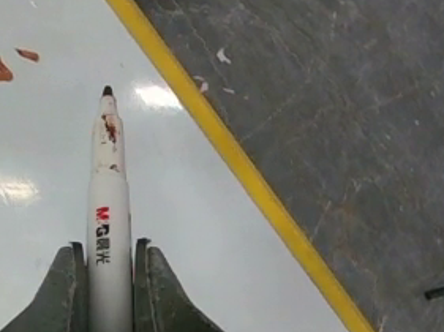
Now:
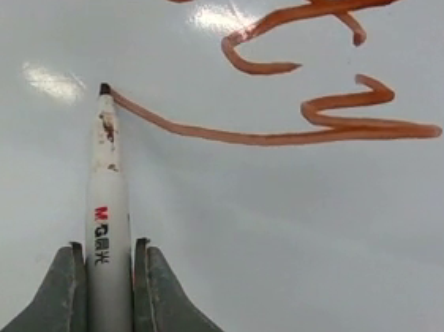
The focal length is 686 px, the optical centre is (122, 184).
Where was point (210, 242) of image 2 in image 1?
[21, 282]
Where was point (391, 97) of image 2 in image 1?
hidden
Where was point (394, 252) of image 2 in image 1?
hidden
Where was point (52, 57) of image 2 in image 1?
out of view
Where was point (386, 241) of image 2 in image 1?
hidden
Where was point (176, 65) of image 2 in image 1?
out of view
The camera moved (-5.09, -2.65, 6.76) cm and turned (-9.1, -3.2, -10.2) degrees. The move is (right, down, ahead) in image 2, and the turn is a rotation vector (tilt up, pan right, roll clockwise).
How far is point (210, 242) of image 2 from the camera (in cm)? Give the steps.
Same point in image 1: (21, 282)
Lens distortion: small
Without the rotation = (21, 282) rotated by (9.1, 3.2, 10.2) degrees = (55, 157)
Parallax in x = 55 - 210 = -155 px
Pixels from centre = 55 - 122 = -67 px
Depth = (focal length * move right - pixels from centre * move ahead) / parallax = (686 * (-5.09) - (-67) * 6.76) / (-155) = (-3491.74 - (-452.92)) / (-155) = -3038.82 / (-155) = 19.6 cm
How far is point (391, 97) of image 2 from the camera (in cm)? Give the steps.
Same point in image 1: hidden, so can't triangulate
Estimated depth ≈ 15.8 cm
